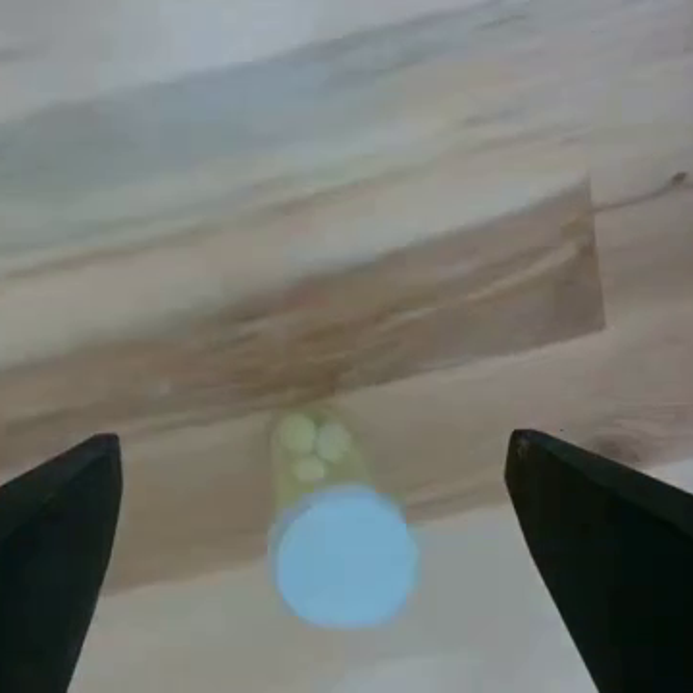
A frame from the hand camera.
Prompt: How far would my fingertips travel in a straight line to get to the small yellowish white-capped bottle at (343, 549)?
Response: Around 1.7 centimeters.

